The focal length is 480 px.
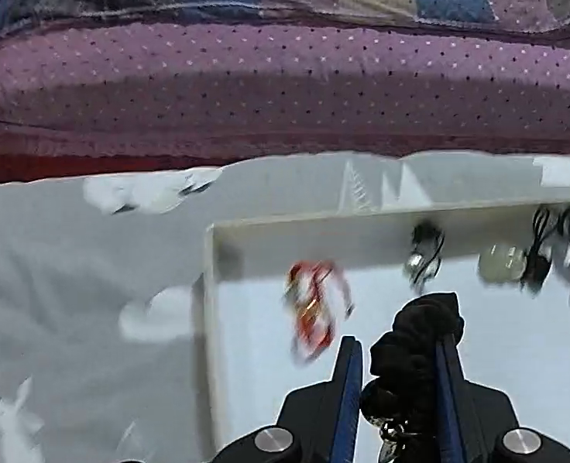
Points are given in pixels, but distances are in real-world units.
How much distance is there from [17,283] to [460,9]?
920 mm

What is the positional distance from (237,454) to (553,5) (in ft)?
3.696

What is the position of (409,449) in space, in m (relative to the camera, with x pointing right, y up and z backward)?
(0.027, -0.052, -0.102)

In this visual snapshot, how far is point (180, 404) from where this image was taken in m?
0.265

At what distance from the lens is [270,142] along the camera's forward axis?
1.009m

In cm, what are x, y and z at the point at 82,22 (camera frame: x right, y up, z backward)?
(-46.7, 44.4, -91.7)

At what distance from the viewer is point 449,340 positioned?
0.111m

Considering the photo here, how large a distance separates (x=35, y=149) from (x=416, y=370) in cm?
111.0

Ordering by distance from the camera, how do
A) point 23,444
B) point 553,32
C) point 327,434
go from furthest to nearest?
point 553,32
point 23,444
point 327,434

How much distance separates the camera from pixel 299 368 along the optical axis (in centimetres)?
27.6

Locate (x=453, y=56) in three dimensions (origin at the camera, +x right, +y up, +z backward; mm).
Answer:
(321, 350, -861)

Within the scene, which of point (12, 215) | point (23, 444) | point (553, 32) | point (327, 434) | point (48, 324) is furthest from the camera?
point (553, 32)

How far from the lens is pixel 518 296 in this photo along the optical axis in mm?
296

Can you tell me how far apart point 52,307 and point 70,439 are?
8.8 centimetres

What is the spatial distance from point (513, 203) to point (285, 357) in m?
0.182

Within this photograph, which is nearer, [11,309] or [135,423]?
[135,423]

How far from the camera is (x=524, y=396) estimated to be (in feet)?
0.849

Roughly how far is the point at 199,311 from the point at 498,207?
20.8 centimetres

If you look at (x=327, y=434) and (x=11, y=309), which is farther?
(x=11, y=309)

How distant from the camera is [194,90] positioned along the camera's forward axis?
905 millimetres

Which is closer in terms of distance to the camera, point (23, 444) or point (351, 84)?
point (23, 444)

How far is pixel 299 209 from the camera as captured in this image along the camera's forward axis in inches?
13.27

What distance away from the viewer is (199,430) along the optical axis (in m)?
0.257
